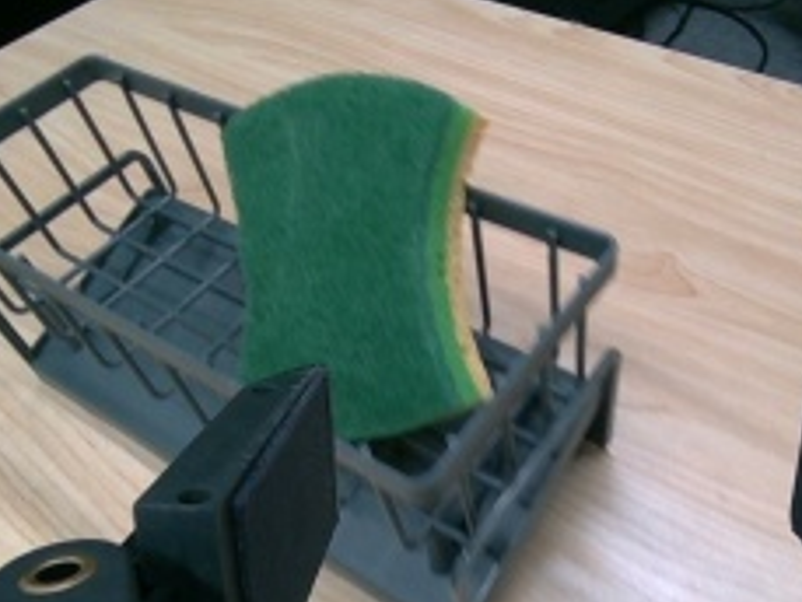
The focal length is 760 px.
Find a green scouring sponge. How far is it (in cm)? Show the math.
Location: (351, 145)
Edge pixels: (352, 74), (361, 438)
Size in pixels = √((361 - 352)² + (438 - 74)²) = 364 px
Physical size ≈ 10.0 cm
Depth = focal length · physical size / size in pixels = 760 · 10.0 / 364 = 20.9 cm
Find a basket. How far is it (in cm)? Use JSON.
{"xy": [75, 190], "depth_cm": 30.6}
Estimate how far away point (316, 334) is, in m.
0.214
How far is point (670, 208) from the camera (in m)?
0.367
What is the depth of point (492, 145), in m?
0.409
